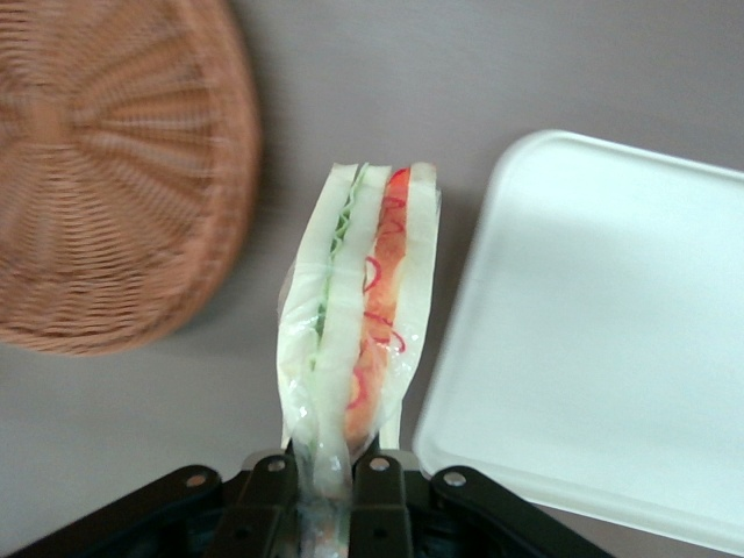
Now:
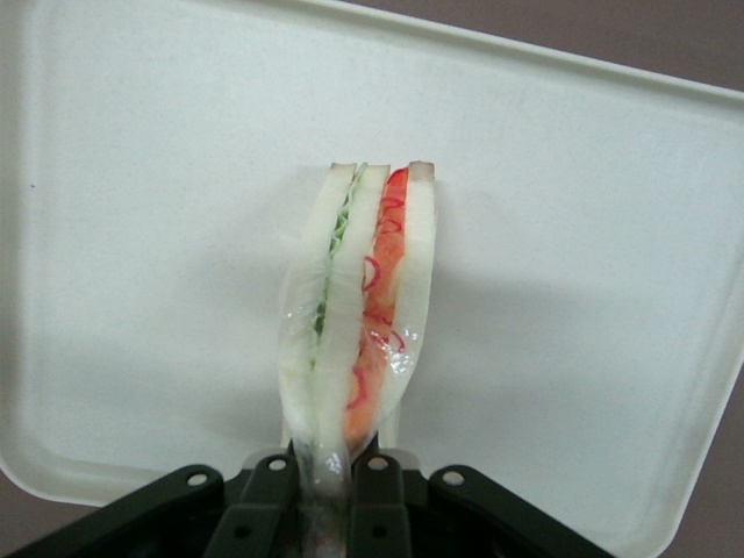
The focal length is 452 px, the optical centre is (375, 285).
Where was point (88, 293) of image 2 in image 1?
[500, 350]
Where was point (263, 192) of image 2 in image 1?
[649, 294]
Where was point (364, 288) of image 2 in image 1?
moved
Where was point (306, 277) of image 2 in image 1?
moved
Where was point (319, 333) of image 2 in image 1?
moved
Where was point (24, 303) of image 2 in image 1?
[454, 352]
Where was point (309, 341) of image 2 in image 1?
moved
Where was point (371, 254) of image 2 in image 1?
moved
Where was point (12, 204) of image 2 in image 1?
[465, 289]
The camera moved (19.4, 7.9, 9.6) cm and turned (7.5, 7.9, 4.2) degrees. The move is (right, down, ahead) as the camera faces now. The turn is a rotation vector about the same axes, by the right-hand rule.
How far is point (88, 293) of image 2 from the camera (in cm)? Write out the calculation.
Match in image 1: (500, 350)
Lens distortion: small
With the camera's turn undone = (500, 350) rotated by (-7.5, -7.9, -4.2) degrees = (444, 402)
Shift in x = 444 − 88 = 356 px
Pixels from centre = 444 − 375 = 69 px
Depth = (focal length × move right − pixels from centre × move ahead) ÷ shift = (452 × 19.4 − 69 × 9.6) ÷ 356 = (8768.8 − 662.4) ÷ 356 = 8106.4 ÷ 356 = 22.8 cm
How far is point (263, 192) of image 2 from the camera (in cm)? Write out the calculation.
Match in image 1: (649, 294)
Lens distortion: small
With the camera's turn undone = (649, 294) rotated by (-7.5, -7.9, -4.2) degrees = (574, 334)
Shift in x = 574 − 263 = 311 px
Pixels from centre = 574 − 375 = 199 px
Depth = (focal length × move right − pixels from centre × move ahead) ÷ shift = (452 × 19.4 − 199 × 9.6) ÷ 311 = (8768.8 − 1910.4) ÷ 311 = 6858.4 ÷ 311 = 22.1 cm
